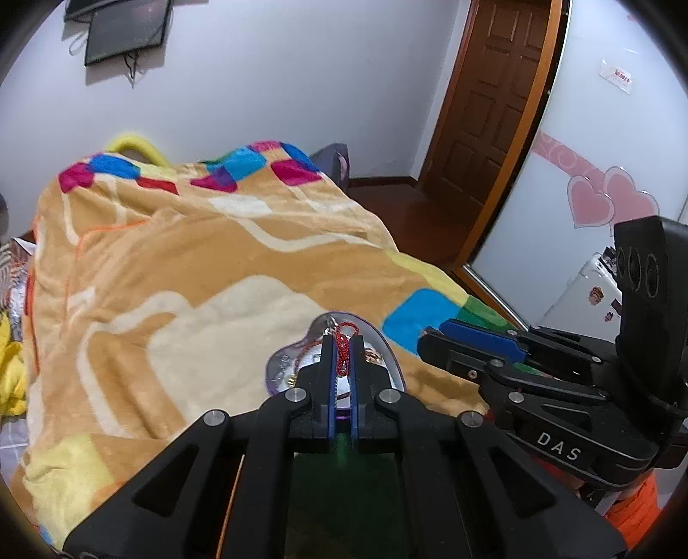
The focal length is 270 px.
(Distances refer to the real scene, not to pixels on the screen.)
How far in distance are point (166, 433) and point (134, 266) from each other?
0.598 ft

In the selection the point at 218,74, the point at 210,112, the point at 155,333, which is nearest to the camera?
the point at 155,333

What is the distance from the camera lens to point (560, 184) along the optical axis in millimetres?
733

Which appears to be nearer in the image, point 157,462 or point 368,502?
point 157,462

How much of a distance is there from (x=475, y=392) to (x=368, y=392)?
0.570 ft

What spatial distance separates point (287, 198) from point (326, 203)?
0.092m

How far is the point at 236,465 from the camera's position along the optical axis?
60 millimetres

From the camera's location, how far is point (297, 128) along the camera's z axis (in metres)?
1.335

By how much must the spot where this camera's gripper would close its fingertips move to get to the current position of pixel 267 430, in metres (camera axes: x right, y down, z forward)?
(-0.021, 0.008, -0.068)

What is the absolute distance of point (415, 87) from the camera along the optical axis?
4.960ft

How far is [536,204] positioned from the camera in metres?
0.852

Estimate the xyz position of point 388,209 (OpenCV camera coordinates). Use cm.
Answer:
(30.4, -47.2, 178.3)

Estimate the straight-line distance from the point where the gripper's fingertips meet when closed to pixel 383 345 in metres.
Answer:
0.085

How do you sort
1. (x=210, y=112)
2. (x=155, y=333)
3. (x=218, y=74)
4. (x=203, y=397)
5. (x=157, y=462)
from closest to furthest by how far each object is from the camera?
(x=157, y=462) → (x=203, y=397) → (x=155, y=333) → (x=218, y=74) → (x=210, y=112)

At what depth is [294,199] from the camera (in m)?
0.585

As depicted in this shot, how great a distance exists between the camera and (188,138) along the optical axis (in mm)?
1017

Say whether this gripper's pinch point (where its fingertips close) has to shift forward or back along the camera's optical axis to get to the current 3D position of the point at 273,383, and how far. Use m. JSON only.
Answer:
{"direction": "forward", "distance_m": 0.036}

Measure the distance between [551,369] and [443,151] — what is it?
2.084 meters

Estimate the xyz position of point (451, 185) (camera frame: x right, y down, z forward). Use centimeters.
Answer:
(82.9, -71.0, 184.0)

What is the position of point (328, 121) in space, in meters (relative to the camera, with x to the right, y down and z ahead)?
(-0.095, -0.941, 1.408)

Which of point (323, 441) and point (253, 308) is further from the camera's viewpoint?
point (253, 308)

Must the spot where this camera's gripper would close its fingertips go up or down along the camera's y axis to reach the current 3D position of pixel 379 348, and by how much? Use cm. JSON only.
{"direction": "down", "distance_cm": 2.3}

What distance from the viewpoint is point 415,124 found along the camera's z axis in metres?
1.771

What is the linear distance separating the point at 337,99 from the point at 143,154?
3.675 ft

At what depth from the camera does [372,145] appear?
1720 mm

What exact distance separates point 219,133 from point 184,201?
0.966 meters

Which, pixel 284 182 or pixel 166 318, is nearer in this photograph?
pixel 166 318
